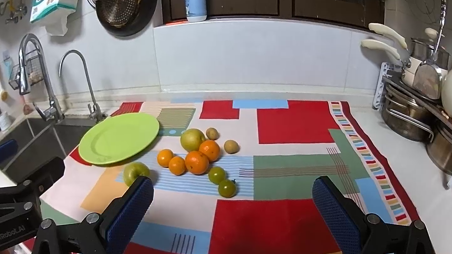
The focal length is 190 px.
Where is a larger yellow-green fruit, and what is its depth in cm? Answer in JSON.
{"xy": [192, 137], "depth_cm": 36.6}
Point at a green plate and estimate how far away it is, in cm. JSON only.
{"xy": [119, 137], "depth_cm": 42.5}
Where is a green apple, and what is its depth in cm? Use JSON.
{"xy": [132, 170], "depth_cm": 27.8}
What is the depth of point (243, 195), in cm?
28.9
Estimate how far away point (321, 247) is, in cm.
19.5
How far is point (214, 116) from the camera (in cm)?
51.9
